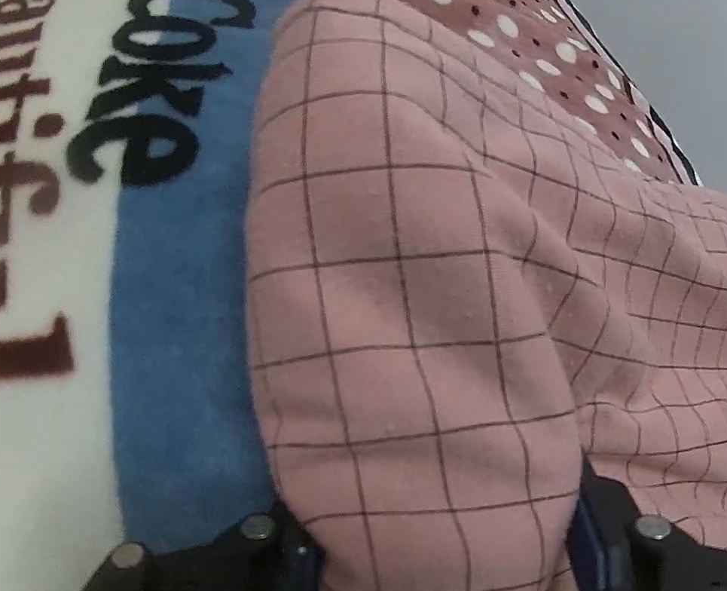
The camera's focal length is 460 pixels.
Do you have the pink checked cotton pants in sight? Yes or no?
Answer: Yes
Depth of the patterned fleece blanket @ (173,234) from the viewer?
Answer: 5.1 inches
